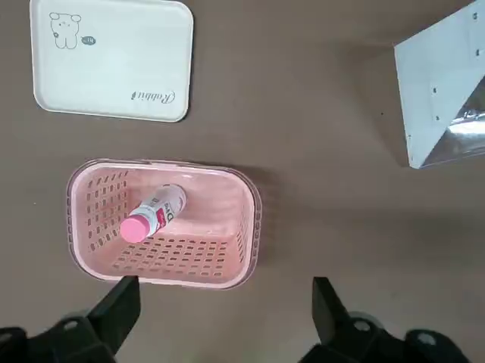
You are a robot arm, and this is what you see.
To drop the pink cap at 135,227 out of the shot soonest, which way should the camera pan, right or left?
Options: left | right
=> right
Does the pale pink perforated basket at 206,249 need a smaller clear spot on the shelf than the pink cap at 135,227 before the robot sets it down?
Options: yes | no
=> no
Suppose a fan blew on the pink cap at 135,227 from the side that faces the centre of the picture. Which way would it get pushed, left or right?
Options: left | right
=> left
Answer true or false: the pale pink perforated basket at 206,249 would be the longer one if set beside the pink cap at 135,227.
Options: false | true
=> true
